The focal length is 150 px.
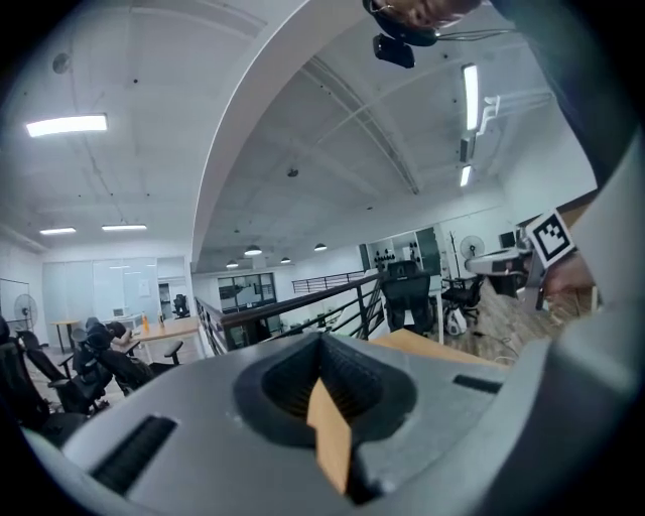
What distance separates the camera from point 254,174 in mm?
2959

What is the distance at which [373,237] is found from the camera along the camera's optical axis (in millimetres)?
5473

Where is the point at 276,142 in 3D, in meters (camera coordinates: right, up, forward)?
(-0.808, 2.060, 2.276)

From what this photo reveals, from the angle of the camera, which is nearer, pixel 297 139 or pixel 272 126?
pixel 272 126

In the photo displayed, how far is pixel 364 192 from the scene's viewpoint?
15.244 ft

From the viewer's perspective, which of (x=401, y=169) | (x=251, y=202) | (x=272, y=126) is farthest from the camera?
(x=251, y=202)

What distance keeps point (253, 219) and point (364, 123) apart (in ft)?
14.012

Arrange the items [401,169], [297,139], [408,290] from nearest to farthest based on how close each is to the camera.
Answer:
1. [408,290]
2. [297,139]
3. [401,169]

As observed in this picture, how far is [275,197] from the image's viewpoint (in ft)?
13.096

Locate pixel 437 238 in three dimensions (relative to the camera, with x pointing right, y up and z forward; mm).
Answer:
(4303, 712, 4813)

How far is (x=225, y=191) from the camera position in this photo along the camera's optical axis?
3.212 meters

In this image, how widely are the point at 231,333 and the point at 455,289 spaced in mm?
3011

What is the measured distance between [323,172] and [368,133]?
1.484m

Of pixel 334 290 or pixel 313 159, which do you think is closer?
pixel 334 290

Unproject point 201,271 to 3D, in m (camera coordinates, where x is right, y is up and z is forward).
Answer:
(-4.838, -0.567, 5.139)

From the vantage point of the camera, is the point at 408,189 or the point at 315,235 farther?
the point at 315,235

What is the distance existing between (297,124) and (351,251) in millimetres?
4665

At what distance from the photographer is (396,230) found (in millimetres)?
5068

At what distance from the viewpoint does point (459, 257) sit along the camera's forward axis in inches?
159.19

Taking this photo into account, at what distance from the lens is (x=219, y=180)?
117.0 cm

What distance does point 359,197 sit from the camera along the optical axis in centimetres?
486.2

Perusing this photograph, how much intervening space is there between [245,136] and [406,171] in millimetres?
3903

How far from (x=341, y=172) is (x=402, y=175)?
5.551ft
